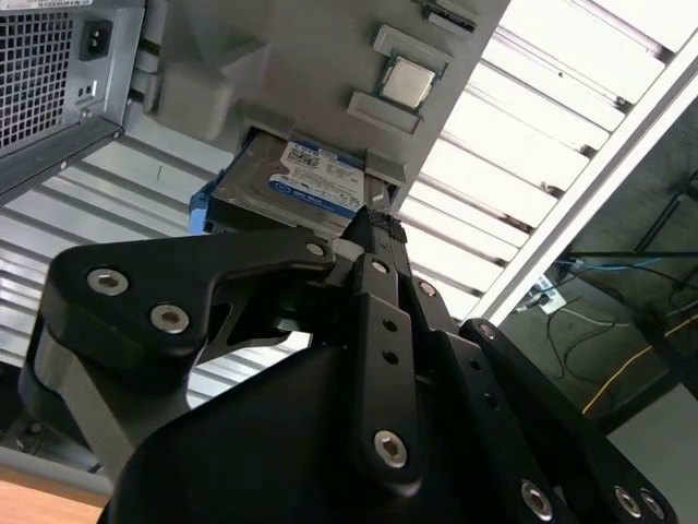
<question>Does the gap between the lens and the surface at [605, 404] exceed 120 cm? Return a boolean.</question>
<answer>True</answer>
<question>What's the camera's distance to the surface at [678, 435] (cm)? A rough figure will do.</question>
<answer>It's 149 cm away.</answer>
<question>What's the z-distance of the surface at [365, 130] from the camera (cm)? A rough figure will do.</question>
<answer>Looks like 34 cm.</answer>
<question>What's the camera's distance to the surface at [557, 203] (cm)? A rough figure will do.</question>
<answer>Depth: 38 cm.</answer>
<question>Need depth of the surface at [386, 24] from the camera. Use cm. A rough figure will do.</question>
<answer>Depth: 29 cm.</answer>
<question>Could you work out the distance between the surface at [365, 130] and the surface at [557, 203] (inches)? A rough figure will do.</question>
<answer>Around 7 in, point to point.</answer>
